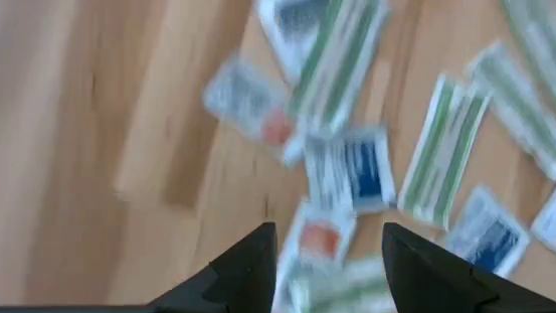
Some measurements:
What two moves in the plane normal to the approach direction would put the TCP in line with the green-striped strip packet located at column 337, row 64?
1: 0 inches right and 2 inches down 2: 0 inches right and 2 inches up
2
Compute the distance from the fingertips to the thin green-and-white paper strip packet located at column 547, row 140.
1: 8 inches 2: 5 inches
1
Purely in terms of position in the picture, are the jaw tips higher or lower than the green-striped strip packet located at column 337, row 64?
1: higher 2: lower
2
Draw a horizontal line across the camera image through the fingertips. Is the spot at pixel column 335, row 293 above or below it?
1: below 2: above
1
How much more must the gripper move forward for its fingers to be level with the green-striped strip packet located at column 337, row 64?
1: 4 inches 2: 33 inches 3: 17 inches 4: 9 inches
1
